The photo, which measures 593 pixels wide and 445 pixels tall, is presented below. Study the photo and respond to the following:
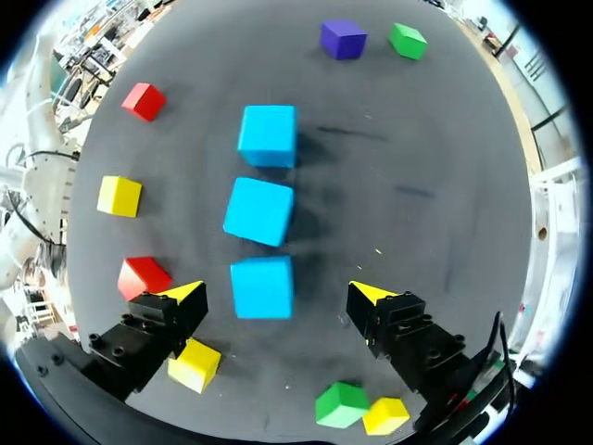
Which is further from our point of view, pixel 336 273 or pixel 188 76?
pixel 188 76

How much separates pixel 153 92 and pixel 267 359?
25.0 cm

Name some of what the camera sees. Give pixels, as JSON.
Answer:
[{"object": "purple cube", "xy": [343, 39]}]

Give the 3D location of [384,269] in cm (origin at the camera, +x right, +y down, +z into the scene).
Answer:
(6.8, 3.6, 11.5)

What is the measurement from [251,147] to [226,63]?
127 millimetres

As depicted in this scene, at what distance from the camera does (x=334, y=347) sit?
0.114m

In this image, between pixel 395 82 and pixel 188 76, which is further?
pixel 188 76

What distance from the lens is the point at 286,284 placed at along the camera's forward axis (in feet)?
0.302

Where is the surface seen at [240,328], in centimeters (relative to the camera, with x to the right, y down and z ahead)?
(-3.1, 8.1, 12.2)

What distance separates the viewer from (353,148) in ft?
0.407

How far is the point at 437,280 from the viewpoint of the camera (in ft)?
0.359

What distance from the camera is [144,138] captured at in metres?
0.145

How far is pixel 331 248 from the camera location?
0.395 ft

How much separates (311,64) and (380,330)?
0.193 m

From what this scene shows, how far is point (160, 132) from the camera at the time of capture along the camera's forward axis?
0.143 meters

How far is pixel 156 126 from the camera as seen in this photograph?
144 mm

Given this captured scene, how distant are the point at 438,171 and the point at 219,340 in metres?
0.216
